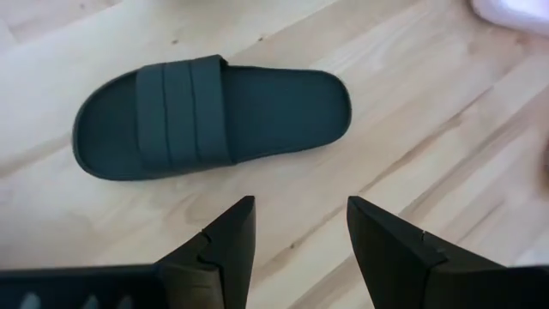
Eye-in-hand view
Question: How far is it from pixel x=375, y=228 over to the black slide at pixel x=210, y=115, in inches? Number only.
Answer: 6.1

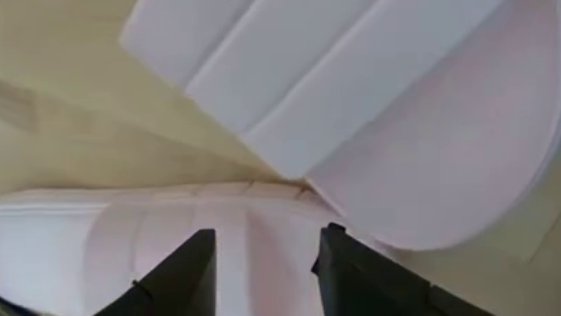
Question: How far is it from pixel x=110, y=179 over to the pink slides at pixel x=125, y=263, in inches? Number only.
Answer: 3.0

